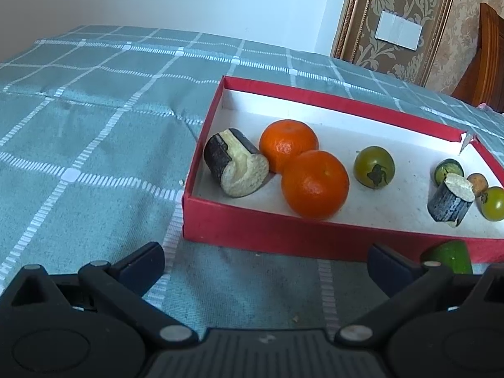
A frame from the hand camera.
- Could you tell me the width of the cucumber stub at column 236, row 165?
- 46 millimetres
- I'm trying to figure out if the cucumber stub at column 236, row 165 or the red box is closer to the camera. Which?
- the red box
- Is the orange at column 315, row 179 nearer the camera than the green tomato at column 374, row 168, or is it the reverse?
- the orange
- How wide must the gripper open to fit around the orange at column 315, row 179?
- 43 millimetres
